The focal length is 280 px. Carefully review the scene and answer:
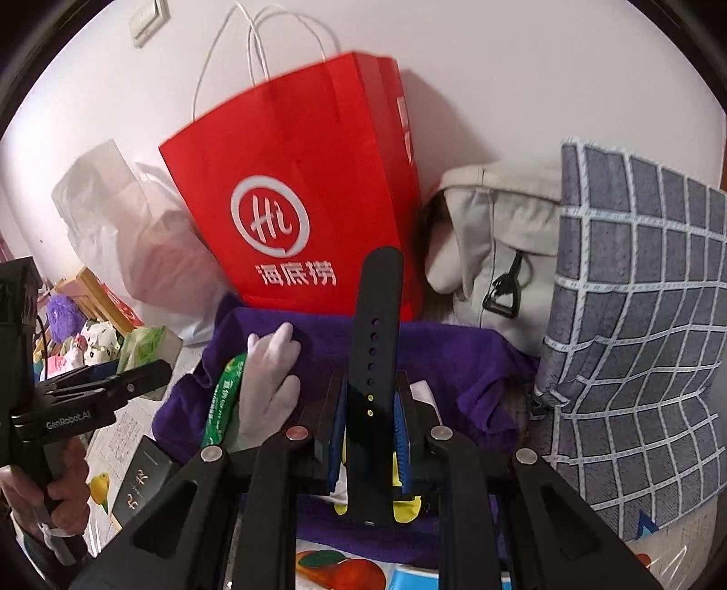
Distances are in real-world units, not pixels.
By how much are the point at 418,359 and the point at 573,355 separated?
0.151m

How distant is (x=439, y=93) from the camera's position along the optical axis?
213 mm

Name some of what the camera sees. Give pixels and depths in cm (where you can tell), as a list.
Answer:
- white glove [268,386]: 26.1 cm
- grey checked bag [636,336]
- beige bag [495,254]: 21.5 cm
- purple cloth [455,354]: 25.0 cm
- black watch strap [375,327]: 11.4 cm
- green sachet [223,400]: 26.1 cm

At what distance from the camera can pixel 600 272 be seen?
0.404 ft

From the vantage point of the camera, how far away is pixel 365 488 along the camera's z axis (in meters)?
0.091

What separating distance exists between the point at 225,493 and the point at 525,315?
0.239 metres

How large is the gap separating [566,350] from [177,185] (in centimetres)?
37.8

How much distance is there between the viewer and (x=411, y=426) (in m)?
0.079

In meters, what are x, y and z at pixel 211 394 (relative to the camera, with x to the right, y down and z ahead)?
(-0.185, 0.101, 0.281)

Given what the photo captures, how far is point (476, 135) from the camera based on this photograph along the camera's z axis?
0.236m

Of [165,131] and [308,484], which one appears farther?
[165,131]

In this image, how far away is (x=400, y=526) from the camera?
155 mm

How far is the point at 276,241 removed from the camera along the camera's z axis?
0.249 meters

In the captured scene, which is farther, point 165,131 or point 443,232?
point 165,131

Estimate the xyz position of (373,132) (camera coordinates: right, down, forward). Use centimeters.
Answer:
(0.3, -11.8, 16.2)

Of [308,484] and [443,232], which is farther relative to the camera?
[443,232]

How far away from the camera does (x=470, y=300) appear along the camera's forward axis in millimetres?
249

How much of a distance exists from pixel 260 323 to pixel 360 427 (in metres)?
0.266
